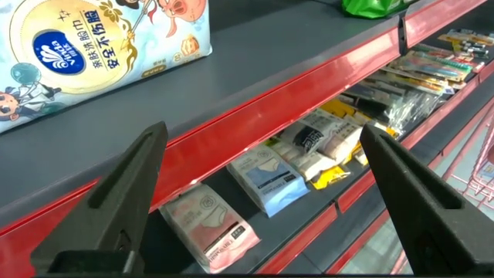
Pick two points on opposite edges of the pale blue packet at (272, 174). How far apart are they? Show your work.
Real span ≈ 12.4 cm
Opposite edges: (248, 194), (287, 163)
Apparent span = √((287 - 248)² + (194 - 163)²) = 50 px
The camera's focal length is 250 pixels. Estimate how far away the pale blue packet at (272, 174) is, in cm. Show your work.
Distance from the camera = focal length · real span / apparent span = 250 · 12.4 / 50 = 62.0 cm
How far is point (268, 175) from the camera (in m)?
0.612
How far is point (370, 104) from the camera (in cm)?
77.3
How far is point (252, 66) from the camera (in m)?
0.250
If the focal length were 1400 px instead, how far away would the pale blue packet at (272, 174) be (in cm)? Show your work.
Distance from the camera = focal length · real span / apparent span = 1400 · 12.4 / 50 = 347.2 cm
